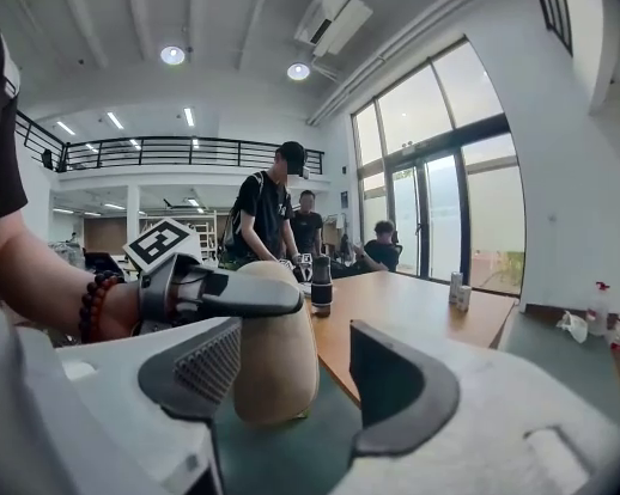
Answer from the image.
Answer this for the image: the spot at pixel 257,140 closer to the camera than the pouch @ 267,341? no
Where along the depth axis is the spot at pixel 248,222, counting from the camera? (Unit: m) ~1.164 meters
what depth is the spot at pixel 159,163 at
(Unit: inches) ~125.4 inches
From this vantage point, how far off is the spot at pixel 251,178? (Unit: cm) ~117.1 centimeters
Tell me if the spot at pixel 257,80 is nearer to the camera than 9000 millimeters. yes
